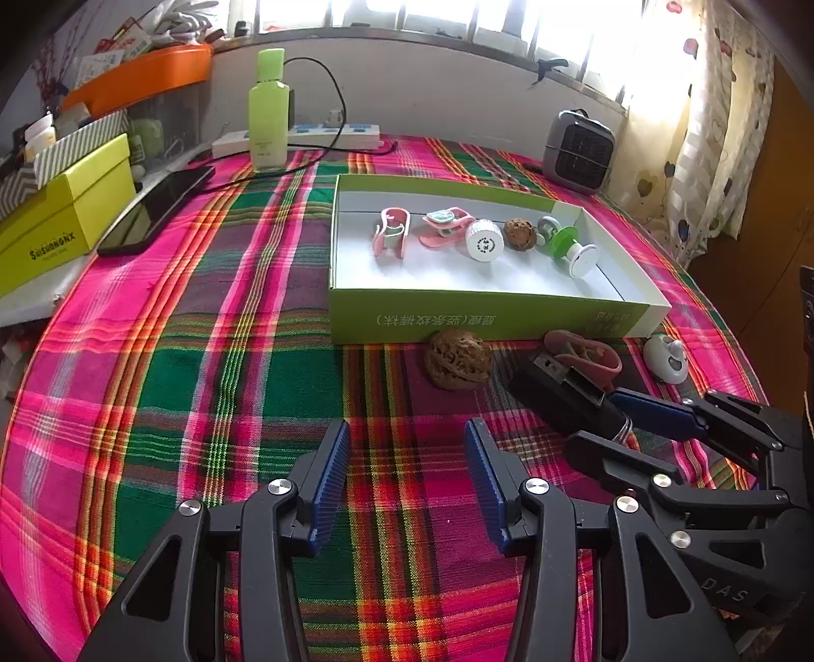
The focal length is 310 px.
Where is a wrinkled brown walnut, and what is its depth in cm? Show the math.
Pixel: (456, 357)
Edge pixels: (424, 359), (492, 359)
Apparent span = 492 − 424 = 68 px
Real span ≈ 3.0 cm
Distance from the camera = focal length × real span ÷ apparent span = 310 × 3.0 ÷ 68 = 13.7 cm
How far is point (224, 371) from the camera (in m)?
0.14
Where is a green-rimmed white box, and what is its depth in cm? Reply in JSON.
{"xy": [521, 295], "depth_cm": 14.4}
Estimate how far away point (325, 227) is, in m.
0.23
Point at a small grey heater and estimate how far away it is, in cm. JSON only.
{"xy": [580, 145], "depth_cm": 36.1}
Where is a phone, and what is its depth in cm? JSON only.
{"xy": [171, 196], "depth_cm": 22.8}
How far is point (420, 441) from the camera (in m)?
0.13
